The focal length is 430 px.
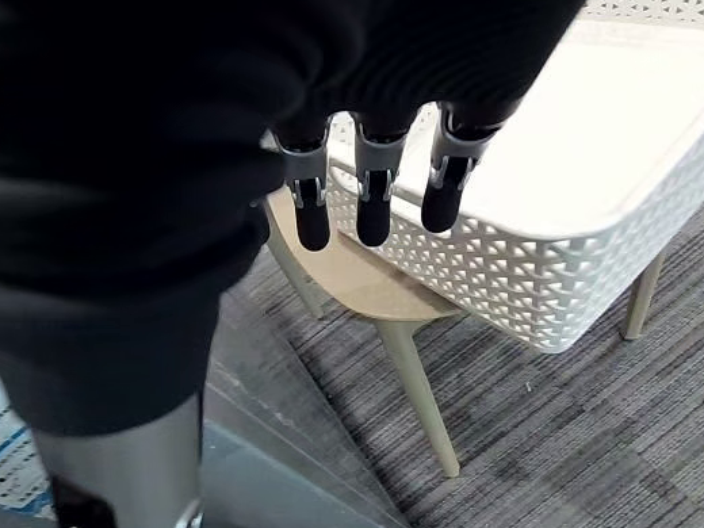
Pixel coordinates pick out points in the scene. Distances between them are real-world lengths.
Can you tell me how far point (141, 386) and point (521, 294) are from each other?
241 mm

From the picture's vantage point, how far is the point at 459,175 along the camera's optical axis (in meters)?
0.161

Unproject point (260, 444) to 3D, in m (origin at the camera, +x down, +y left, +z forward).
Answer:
(0.098, 0.049, 0.221)

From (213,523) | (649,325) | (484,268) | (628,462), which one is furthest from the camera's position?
(649,325)

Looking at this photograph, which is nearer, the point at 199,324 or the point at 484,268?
the point at 199,324

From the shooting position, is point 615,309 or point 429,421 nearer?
point 429,421

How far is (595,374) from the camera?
680 mm

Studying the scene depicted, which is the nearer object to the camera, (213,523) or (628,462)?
(213,523)

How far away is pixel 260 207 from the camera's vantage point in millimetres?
68

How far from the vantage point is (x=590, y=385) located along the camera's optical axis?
0.671m

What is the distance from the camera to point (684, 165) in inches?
9.36

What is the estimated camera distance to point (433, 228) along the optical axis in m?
0.188

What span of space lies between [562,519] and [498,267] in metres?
0.486

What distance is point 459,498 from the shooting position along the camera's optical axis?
0.616 meters

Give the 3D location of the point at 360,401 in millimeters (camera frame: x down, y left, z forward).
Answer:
(252, -16, 771)

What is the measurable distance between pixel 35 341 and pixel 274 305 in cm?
99.2

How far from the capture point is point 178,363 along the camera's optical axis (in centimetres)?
6.1

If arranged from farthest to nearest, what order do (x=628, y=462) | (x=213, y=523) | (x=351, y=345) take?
(x=351, y=345)
(x=628, y=462)
(x=213, y=523)

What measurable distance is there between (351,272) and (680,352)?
0.564 meters

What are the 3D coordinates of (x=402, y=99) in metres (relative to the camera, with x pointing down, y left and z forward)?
(-0.034, -0.010, 0.096)

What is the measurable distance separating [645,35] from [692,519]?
534mm

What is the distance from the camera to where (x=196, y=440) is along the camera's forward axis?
0.072 meters

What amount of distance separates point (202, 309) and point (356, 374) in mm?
784
